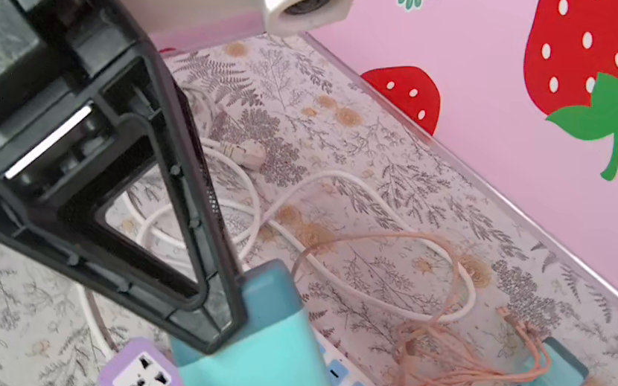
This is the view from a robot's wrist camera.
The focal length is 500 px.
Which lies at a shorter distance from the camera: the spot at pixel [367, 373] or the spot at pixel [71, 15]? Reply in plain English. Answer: That's the spot at pixel [71, 15].
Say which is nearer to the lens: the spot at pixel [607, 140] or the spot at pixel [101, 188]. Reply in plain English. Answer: The spot at pixel [101, 188] is the nearer one.
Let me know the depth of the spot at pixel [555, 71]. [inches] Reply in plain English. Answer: 23.1 inches or so.
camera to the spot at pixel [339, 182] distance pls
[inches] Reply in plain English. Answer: 24.6 inches, roughly.
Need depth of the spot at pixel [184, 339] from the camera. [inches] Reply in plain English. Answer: It's about 5.6 inches away.
